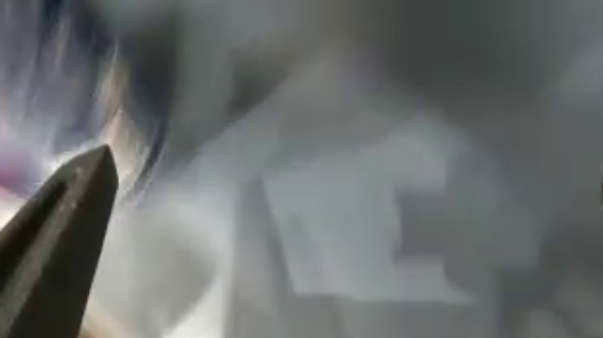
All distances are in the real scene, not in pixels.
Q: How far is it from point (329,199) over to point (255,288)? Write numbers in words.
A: Four centimetres.
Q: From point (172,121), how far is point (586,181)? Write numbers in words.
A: Fifteen centimetres.
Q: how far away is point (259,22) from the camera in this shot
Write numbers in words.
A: Twenty-four centimetres.
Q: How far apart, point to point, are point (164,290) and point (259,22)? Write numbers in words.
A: Ten centimetres.
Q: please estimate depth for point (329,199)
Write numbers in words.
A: Twenty-two centimetres.
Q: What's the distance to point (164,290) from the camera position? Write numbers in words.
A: Twenty-one centimetres.
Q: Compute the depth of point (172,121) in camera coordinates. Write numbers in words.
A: Twenty-two centimetres.
